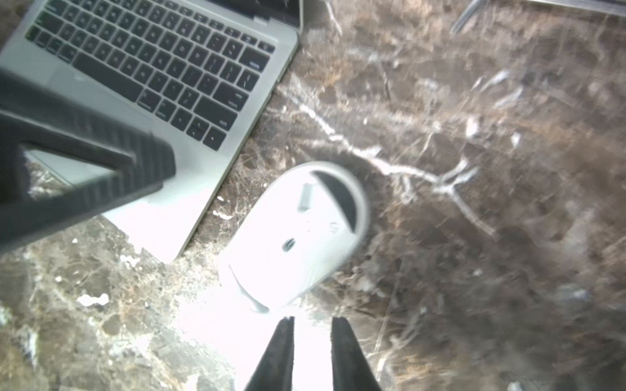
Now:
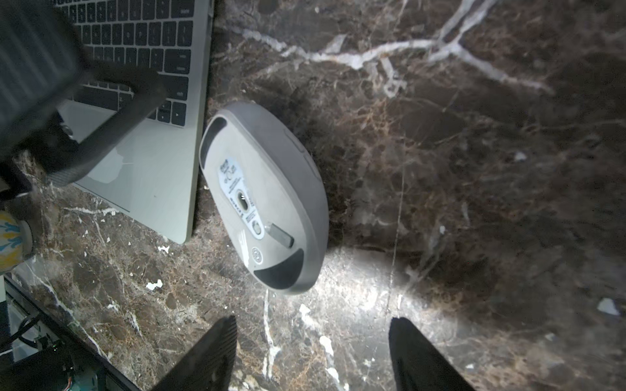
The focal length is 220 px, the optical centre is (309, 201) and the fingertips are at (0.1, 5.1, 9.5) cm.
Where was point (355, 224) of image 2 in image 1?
[357, 290]
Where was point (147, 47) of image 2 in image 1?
[201, 69]
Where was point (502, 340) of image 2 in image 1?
out of view
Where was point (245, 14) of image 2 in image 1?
[307, 94]
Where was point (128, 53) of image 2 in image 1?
[175, 63]
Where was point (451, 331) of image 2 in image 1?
out of view
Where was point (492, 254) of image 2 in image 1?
[453, 337]
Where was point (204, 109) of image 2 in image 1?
[242, 145]
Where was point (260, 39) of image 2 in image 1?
[313, 117]
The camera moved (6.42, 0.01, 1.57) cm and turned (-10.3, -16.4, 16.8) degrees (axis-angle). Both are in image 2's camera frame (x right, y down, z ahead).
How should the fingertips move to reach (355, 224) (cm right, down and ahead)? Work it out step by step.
Match in image 1: (357, 290)
Lens distortion: small
Corrected for the turn = (357, 290) rotated by (10.3, 16.4, -16.8) degrees = (445, 227)
Parallax in x = 445 - 355 = 90 px
Pixels from centre = 445 - 309 = 136 px
Depth = (focal length * move right - pixels from centre * move ahead) / parallax = (220 * 6.42 - 136 * 1.57) / 90 = (1412.4 - 213.52) / 90 = 1198.88 / 90 = 13.3 cm
Right of the camera = (x - centre x) * depth / focal length = (355 - 309) * 13.3 / 220 = 2.8 cm
Down from the camera = (y - centre y) * depth / focal length = (224 - 201) * 13.3 / 220 = 1.4 cm
From the fingertips = (right, down, depth) - fingertips = (2.8, 1.4, 13.3) - (0.1, 5.1, 9.5) = (2.7, -3.7, 3.8) cm
Would closing now pinch that exact spot? no
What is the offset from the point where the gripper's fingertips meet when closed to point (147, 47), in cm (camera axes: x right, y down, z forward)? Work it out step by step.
Match in image 1: (201, 69)
Lens distortion: small
Corrected for the turn = (201, 69) rotated by (10.3, 16.4, -16.8) degrees = (225, 59)
Parallax in x = 225 - 147 = 78 px
Pixels from centre = 225 - 309 = -84 px
Depth = (focal length * move right - pixels from centre * move ahead) / parallax = (220 * 6.42 - (-84) * 1.57) / 78 = (1412.4 - (-131.88)) / 78 = 1544.28 / 78 = 19.8 cm
Right of the camera ~ -14.7 cm
Down from the camera ~ -13.0 cm
From the fingertips = (right, down, depth) - fingertips = (-14.7, -13.0, 19.8) - (0.1, 5.1, 9.5) = (-14.8, -18.1, 10.3) cm
Would closing now pinch that exact spot? no
